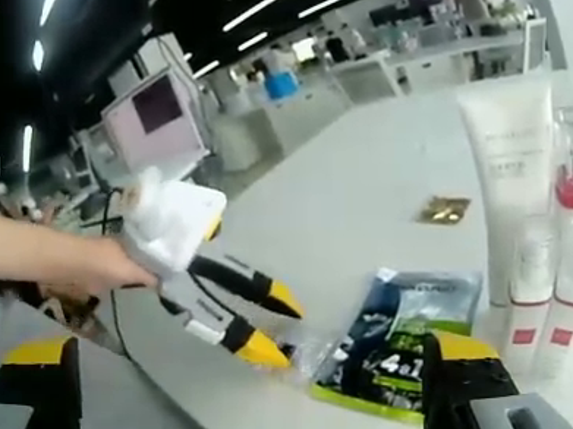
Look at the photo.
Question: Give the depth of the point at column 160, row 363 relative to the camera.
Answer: ~0.328 m

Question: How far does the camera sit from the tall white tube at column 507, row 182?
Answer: ~0.149 m

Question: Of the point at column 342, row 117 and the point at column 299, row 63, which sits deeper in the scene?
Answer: The point at column 299, row 63

